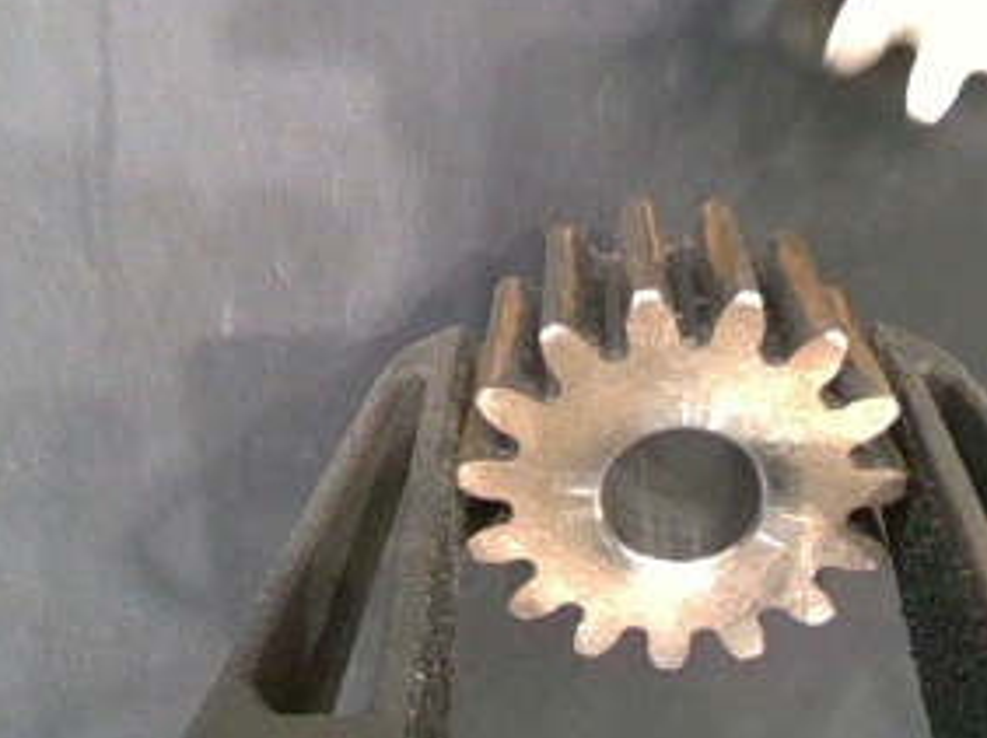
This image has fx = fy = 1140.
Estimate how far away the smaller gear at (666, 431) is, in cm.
10.3
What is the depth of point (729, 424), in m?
0.10
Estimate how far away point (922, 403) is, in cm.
10.3
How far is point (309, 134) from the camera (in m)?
0.14
